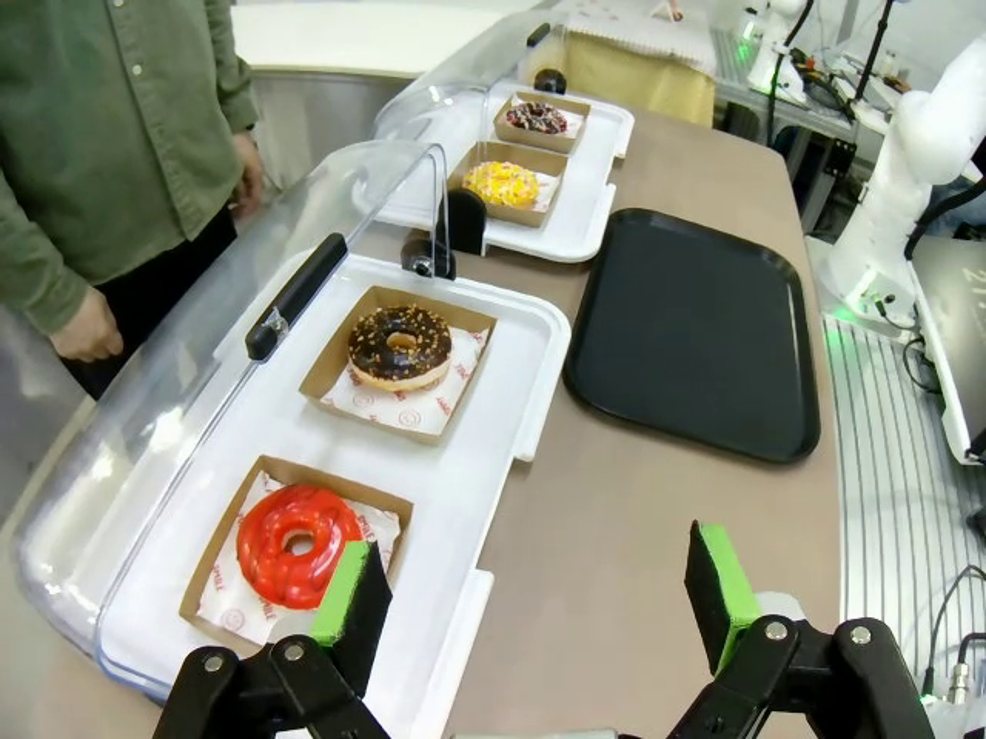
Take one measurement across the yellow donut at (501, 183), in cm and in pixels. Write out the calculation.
Actual span ≈ 9.2 cm
Edge pixels: (464, 178), (537, 188)
Span in the image = √((537 − 464)² + (188 − 178)²) = 74 px
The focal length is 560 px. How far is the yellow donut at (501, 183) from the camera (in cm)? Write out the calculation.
Depth = focal length × actual span ÷ span in the image = 560 × 9.2 ÷ 74 = 69.6 cm
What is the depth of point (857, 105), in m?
1.347
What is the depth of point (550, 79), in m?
0.867
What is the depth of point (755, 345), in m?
0.569
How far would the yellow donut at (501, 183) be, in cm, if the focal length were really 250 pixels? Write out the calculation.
Depth = focal length × actual span ÷ span in the image = 250 × 9.2 ÷ 74 = 31.1 cm
